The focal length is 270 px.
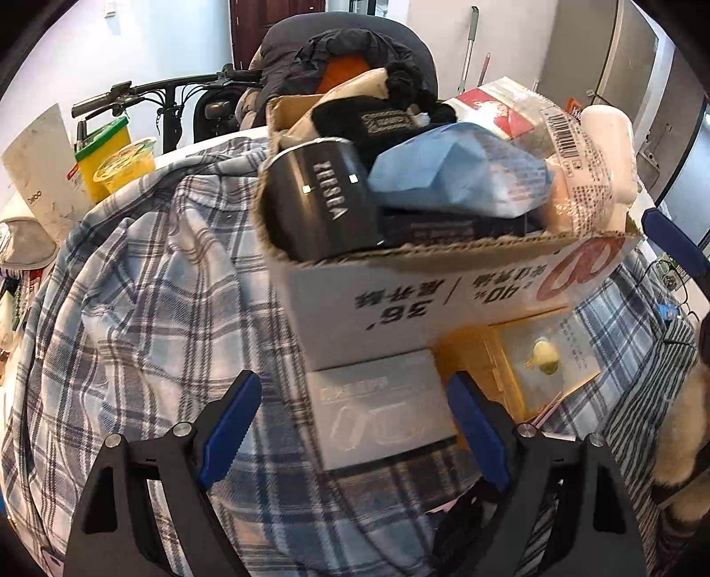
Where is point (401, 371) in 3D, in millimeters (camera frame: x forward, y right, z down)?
(129, 23, 35)

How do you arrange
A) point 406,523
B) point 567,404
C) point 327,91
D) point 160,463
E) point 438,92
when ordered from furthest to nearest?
point 438,92 > point 327,91 > point 567,404 > point 406,523 > point 160,463

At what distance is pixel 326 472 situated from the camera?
0.370 feet

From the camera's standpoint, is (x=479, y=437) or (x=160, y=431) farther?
(x=160, y=431)

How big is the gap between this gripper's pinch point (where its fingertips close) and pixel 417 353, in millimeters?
34

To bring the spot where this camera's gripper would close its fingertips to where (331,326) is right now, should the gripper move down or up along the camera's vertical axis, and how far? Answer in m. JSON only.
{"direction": "up", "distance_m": 0.026}

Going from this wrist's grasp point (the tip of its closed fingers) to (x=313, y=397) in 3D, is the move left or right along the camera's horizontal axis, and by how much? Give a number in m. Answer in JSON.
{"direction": "left", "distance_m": 0.019}

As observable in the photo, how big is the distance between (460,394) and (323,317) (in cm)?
6.2

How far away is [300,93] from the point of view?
43.3cm

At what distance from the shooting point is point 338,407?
0.387 feet

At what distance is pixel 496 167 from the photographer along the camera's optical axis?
8.1cm

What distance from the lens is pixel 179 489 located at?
43 mm

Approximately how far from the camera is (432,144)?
76 millimetres

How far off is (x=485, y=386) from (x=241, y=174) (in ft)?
0.82

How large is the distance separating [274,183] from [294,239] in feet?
0.07

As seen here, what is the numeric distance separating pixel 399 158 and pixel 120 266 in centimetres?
21.5

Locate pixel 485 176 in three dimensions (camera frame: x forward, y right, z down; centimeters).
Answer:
(7.1, 4.1, -3.8)

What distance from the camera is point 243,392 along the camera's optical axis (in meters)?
0.09

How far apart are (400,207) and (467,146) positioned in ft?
0.10

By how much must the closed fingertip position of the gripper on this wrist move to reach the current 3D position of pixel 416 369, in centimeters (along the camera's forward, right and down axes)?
(0.0, 3.1, 0.0)

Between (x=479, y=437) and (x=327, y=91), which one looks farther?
(x=327, y=91)

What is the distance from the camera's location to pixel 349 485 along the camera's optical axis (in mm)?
111

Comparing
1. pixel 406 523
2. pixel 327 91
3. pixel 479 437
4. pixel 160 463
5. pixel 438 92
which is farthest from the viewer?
pixel 438 92

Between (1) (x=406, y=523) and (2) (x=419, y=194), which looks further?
(1) (x=406, y=523)

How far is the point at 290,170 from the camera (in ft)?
0.24

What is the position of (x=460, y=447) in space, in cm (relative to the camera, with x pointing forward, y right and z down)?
(12.3, 5.7, 7.9)

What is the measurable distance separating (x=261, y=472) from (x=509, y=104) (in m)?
0.24
